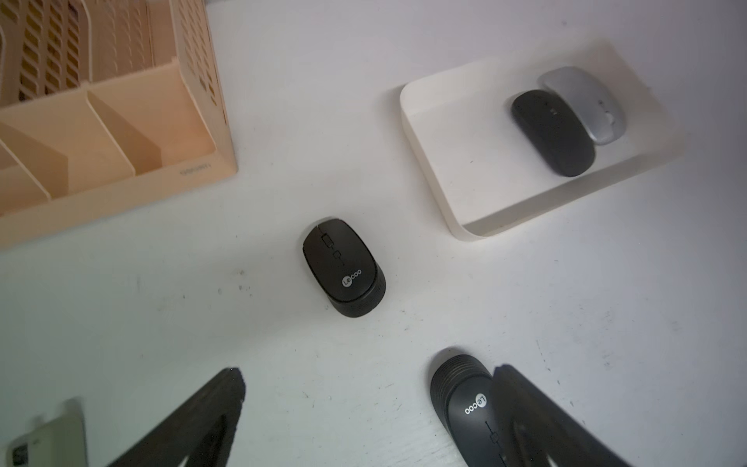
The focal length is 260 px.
> How far ahead of the fingertips, along the gripper's axis, is the storage box @ <115, 135>?
Options: 96 mm | 47 mm | 401 mm | 196 mm
196 mm
> Lateral offset, tool tip to the small black plastic computer mouse @ <463, 380>?
Options: 80 mm right | 80 mm left
80 mm right
> how far is the storage box @ <115, 135> off the gripper centerline, left or right?
Options: 240 mm left | 240 mm right
240 mm left
> Please find the distance between the silver mouse @ <587, 96> and the gripper's fingertips.
Options: 209 mm | 407 mm
407 mm
> what's the forward distance to the small black plastic computer mouse @ <463, 380> from the fingertips along the gripper's pointing direction
Options: 82 mm | 750 mm | 172 mm | 359 mm
82 mm
